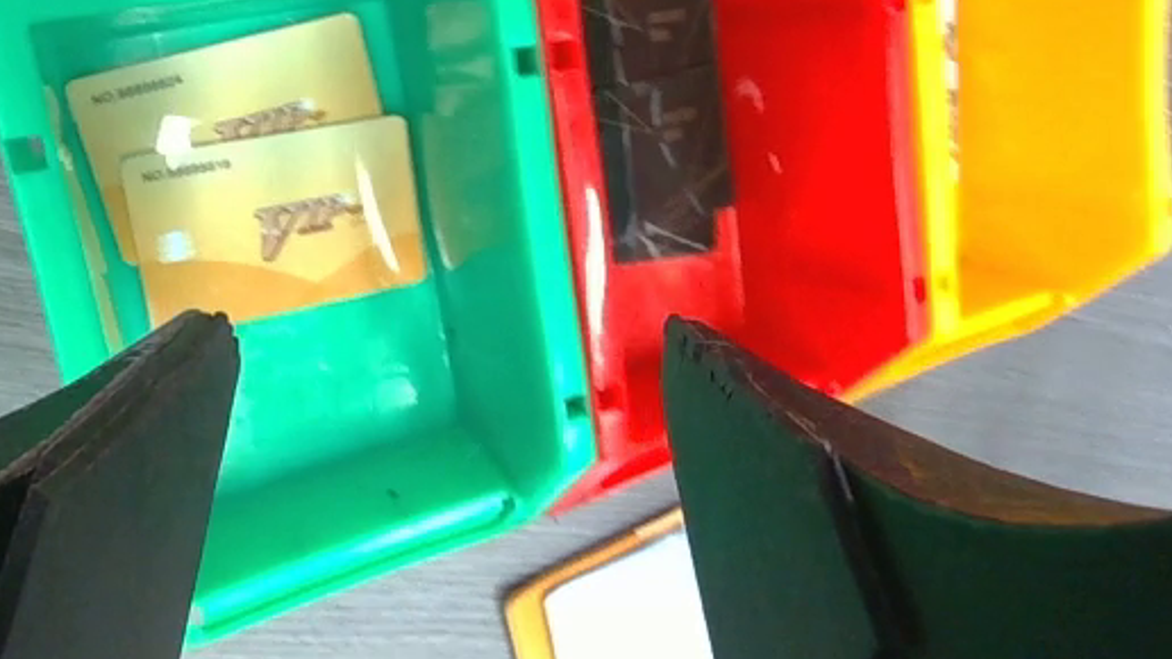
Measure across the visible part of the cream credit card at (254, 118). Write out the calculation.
Physical span ≈ 8.6 cm
Edges: (93, 175), (372, 77)
Span in pixels = sqrt((372 - 93)^2 + (175 - 77)^2) = 296 px
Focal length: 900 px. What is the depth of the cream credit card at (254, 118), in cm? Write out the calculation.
Depth = focal length * physical span / span in pixels = 900 * 8.6 / 296 = 26.1 cm
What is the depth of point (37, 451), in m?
0.087
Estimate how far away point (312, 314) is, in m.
0.280
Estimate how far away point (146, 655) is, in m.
0.107
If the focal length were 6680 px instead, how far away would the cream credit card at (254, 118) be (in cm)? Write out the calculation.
Depth = focal length * physical span / span in pixels = 6680 * 8.6 / 296 = 194.1 cm
